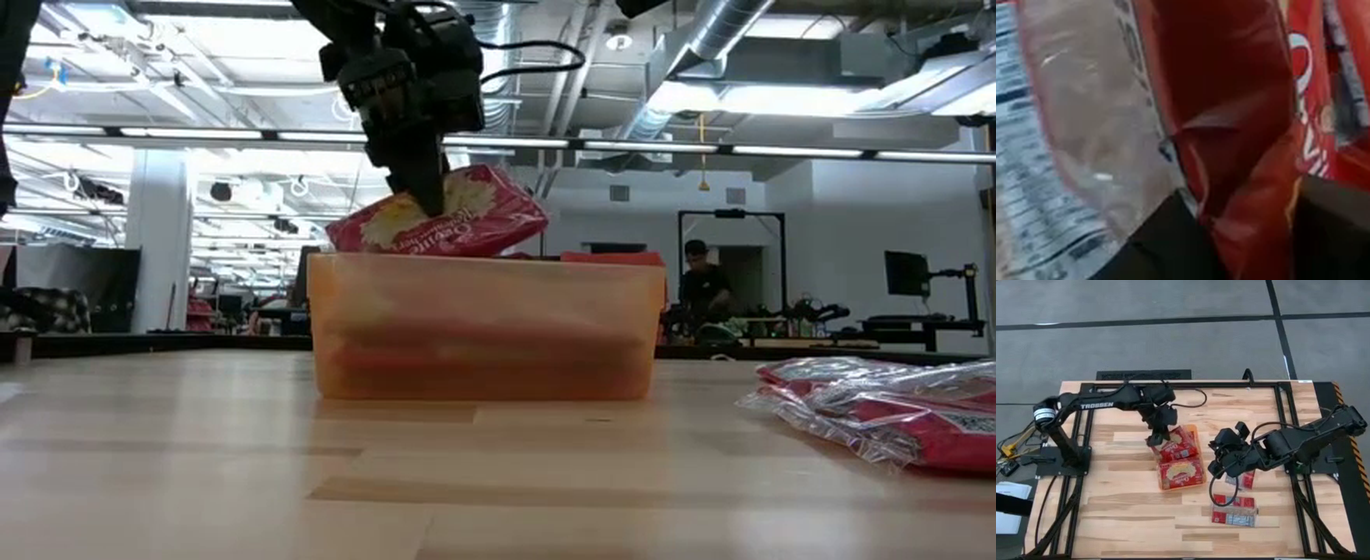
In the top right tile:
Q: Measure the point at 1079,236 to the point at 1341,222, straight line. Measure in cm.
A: 12.9cm
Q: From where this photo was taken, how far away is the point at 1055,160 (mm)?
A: 189mm
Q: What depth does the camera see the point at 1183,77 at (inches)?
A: 2.9in
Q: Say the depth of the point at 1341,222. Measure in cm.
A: 7.0cm
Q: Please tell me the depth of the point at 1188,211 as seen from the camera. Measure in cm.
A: 8.3cm
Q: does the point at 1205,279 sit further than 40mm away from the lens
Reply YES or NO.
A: YES
